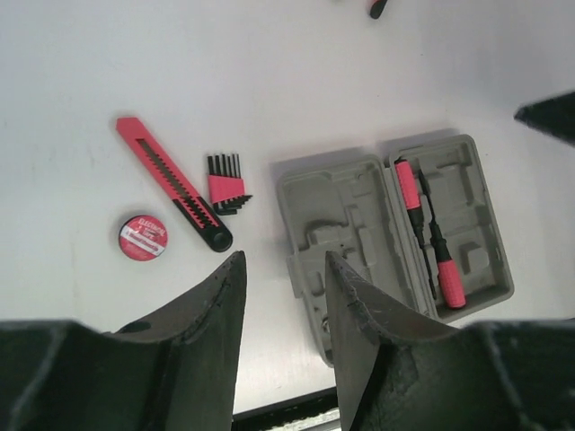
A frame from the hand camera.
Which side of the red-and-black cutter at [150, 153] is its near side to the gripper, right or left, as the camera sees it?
right
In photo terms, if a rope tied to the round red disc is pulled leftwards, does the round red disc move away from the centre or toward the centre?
away from the centre
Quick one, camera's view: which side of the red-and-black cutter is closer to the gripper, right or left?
right
